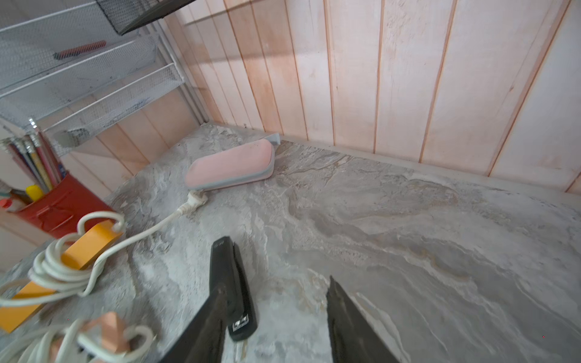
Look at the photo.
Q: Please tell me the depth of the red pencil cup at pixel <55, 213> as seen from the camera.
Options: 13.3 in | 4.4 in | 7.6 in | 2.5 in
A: 13.3 in
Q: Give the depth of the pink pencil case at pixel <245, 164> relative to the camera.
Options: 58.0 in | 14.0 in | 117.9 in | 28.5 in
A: 14.0 in
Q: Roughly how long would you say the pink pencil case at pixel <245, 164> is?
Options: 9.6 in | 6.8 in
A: 6.8 in
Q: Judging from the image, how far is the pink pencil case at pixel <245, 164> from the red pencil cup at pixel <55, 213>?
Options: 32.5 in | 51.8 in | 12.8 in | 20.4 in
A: 12.8 in
